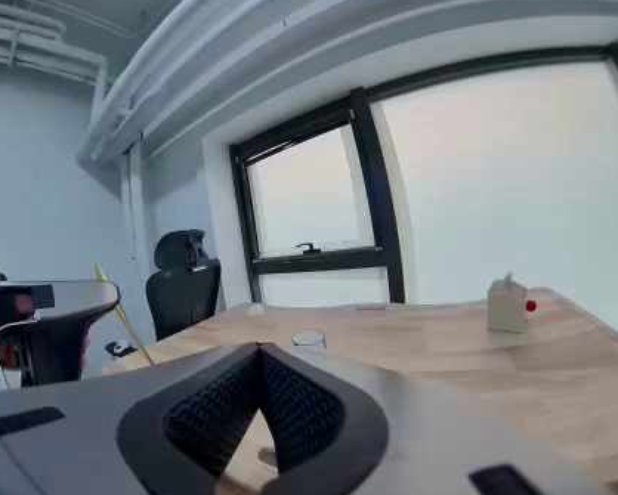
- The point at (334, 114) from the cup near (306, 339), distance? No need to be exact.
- 111 cm
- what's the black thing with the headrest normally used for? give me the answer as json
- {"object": "office chair", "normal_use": "sitting on, usually at a desk or table"}
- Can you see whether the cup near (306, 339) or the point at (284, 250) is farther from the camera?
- the point at (284, 250)
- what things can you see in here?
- i can see a wooden table, a black chair, a cup, a small carton-shaped box, a red round thing, a small white thing, a yellow stick, windows, pipes and some gripper parts.
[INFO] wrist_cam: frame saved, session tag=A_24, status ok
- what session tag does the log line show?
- the session tag in the log is A_24.
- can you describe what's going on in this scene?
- it's an indoor room with pale walls, pipes running along the ceiling, and big dark-framed windows with a bright frosted look. a wooden table has a few small items on it, and a black chair sits behind it. part of a gripper fills the bottom of the view.
